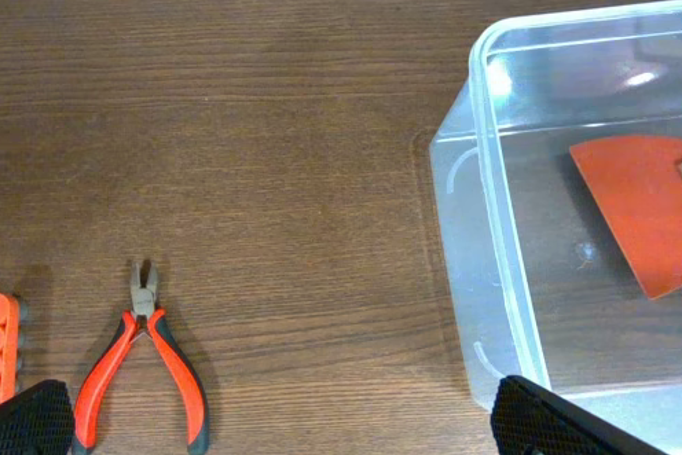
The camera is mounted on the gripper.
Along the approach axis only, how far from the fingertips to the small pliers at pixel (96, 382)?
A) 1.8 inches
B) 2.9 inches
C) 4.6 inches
C
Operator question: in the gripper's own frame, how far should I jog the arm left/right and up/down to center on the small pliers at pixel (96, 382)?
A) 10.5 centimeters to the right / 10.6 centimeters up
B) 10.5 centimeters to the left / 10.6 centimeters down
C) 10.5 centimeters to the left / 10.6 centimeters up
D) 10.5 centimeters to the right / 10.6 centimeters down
B
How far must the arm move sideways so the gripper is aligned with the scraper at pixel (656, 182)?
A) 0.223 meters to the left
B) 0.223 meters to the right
B
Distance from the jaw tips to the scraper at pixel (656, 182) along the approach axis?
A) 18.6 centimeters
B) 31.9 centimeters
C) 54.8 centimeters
A
